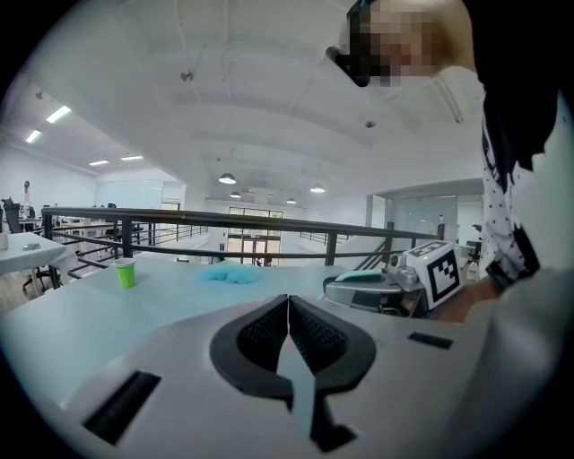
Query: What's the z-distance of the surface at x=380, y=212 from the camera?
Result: Roughly 4.42 metres from the viewpoint.
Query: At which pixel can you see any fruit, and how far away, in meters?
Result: This photo doesn't show any fruit.
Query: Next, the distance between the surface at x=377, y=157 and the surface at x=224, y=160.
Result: It comes to 4.95 metres.
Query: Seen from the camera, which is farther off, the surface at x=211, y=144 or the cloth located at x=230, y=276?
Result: The surface at x=211, y=144 is further away.
